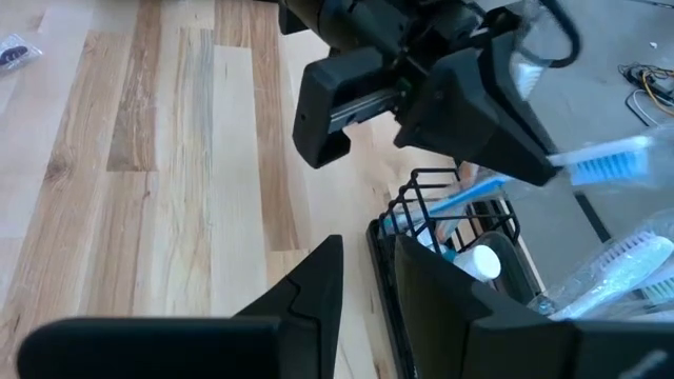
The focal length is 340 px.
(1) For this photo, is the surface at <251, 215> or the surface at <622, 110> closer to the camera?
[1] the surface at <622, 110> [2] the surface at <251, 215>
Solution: [2] the surface at <251, 215>
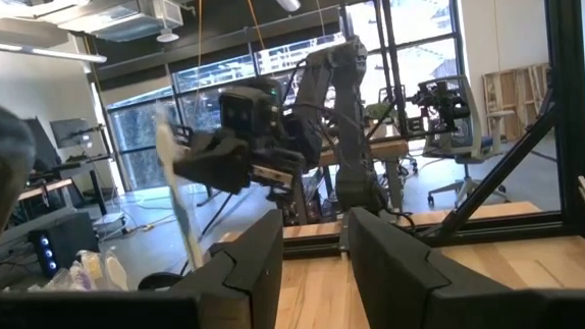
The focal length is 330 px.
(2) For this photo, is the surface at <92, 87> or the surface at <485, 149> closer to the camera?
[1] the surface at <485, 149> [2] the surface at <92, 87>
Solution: [1] the surface at <485, 149>
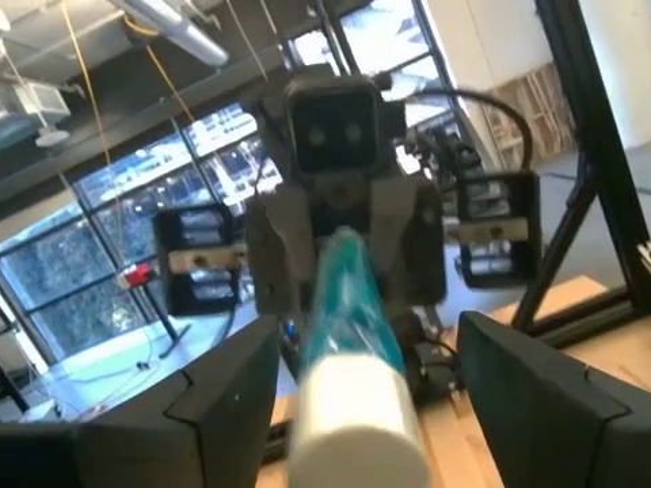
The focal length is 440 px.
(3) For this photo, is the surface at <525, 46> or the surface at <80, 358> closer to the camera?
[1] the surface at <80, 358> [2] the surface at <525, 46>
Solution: [2] the surface at <525, 46>
